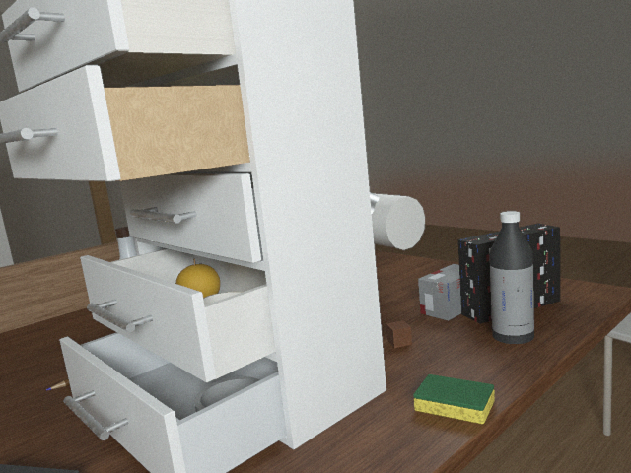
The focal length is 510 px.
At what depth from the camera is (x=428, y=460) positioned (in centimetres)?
58.7

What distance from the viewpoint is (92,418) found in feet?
2.111

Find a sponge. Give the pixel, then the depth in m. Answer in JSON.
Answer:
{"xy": [455, 398], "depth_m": 0.661}

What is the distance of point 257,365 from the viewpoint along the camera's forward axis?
2.410 ft

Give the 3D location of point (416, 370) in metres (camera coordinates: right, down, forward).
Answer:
(0.159, 0.210, 0.801)

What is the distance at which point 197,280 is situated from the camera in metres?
0.801

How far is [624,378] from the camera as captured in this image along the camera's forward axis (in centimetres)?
240.4

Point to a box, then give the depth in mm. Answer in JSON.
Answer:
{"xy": [441, 293], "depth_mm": 972}

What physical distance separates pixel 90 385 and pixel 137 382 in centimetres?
12.5

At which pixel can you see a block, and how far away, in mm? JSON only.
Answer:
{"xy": [398, 334], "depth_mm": 883}

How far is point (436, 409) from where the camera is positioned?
670 millimetres

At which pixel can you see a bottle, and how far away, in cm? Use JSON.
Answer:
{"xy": [512, 284], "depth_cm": 82.4}

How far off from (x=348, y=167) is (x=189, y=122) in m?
0.215

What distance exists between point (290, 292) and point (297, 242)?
0.059m

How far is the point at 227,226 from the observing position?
619mm

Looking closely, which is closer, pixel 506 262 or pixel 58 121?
pixel 58 121

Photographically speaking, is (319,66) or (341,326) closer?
(319,66)

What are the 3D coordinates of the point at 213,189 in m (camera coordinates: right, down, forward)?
(-0.122, -0.056, 0.624)

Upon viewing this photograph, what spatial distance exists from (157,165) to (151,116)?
4.6 cm

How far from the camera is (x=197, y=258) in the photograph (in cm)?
91.3

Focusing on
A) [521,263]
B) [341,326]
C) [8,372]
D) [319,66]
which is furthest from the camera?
[8,372]
